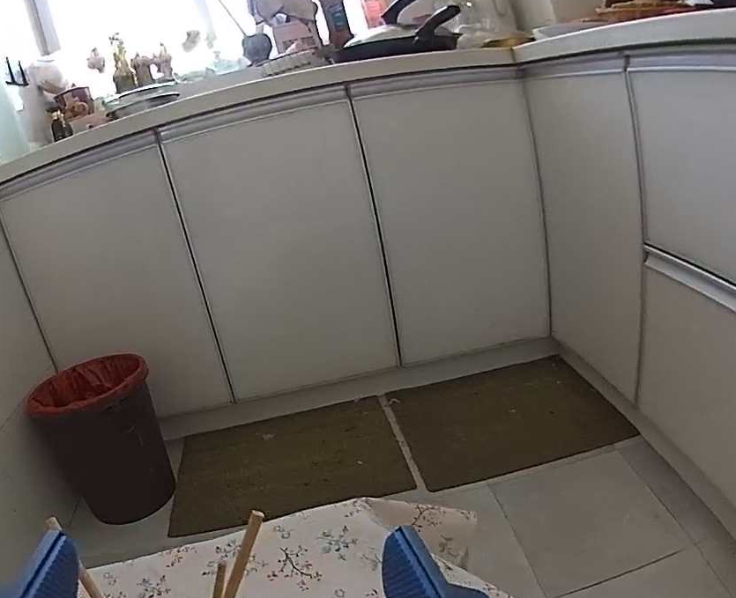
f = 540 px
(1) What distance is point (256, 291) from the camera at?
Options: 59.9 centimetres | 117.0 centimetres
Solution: 117.0 centimetres
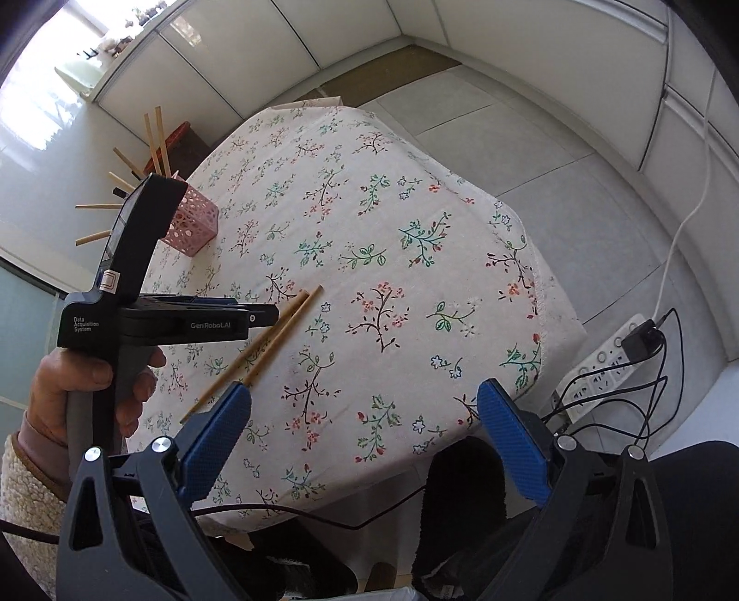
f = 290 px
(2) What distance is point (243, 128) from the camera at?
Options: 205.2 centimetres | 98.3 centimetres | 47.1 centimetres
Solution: 47.1 centimetres
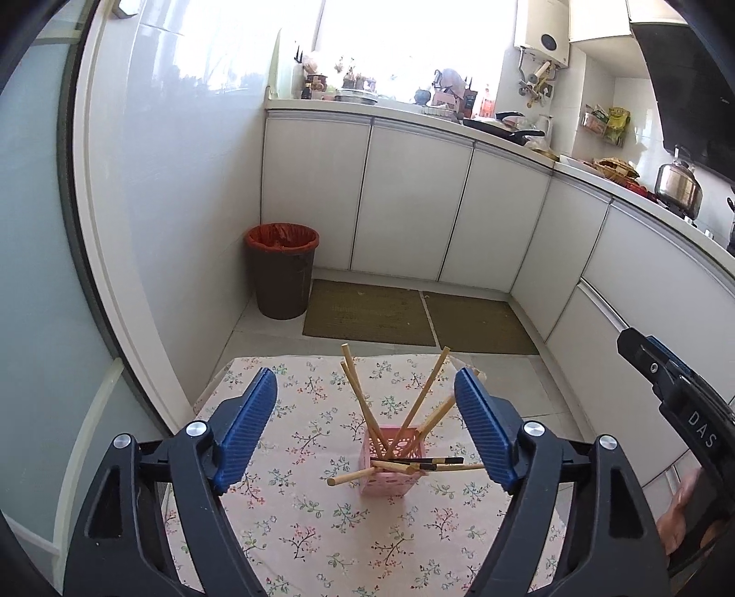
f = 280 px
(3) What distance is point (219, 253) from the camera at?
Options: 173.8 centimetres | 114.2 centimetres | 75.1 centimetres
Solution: 75.1 centimetres
